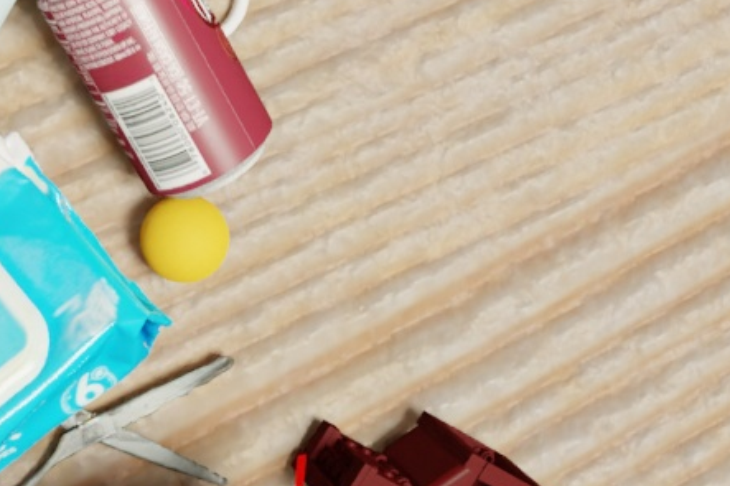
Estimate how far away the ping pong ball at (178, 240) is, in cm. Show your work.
Opposite edges: (138, 240), (230, 240)
Actual span ~ 4.1 cm
Span in pixels = 230 - 138 = 92 px
Focal length ~ 1510 px
Depth = focal length * actual span / span in pixels = 1510 * 4.1 / 92 = 67.3 cm
